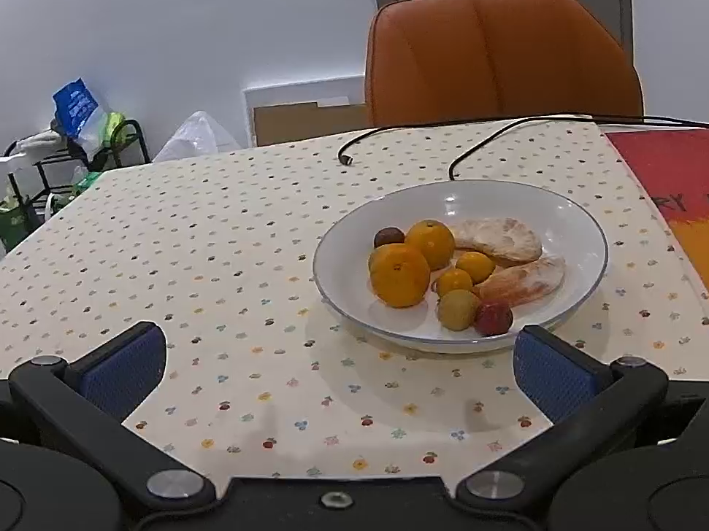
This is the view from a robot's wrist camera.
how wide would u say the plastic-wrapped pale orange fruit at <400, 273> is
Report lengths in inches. Somewhere near 1.6 in.
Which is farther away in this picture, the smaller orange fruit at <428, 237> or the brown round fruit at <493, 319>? The smaller orange fruit is more distant.
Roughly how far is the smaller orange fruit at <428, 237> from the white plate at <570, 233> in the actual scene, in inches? The distance is about 4.3 in.
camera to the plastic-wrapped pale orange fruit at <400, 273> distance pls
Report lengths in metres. The plastic-wrapped pale orange fruit at <400, 273> sits about 0.368 m away.
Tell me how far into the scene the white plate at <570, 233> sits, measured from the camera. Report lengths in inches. The white plate at <570, 233> sits about 15.2 in away.
